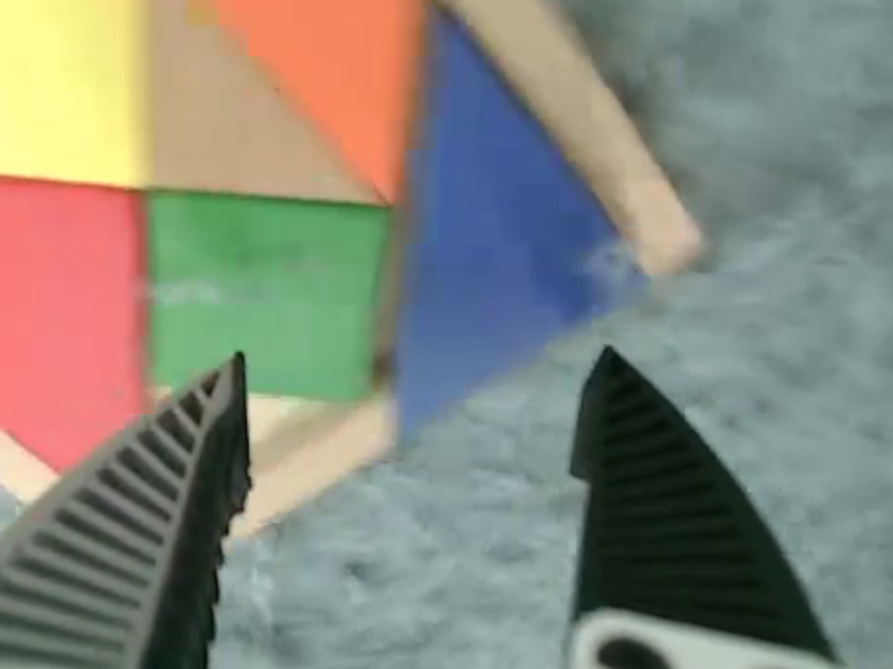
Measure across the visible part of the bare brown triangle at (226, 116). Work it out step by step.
True size ≈ 2.2 cm
Edges: (153, 181), (267, 80)
Apparent size = sqrt((267 - 153)^2 + (181 - 80)^2) = 152 px
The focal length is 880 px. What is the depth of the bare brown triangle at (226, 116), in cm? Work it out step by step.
Distance = focal length * true size / apparent size = 880 * 2.2 / 152 = 12.7 cm
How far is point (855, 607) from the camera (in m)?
0.177
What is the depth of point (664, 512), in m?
0.091
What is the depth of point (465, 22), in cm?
11.0
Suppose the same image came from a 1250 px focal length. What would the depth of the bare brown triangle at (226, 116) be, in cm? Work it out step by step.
Distance = focal length * true size / apparent size = 1250 * 2.2 / 152 = 18.1 cm
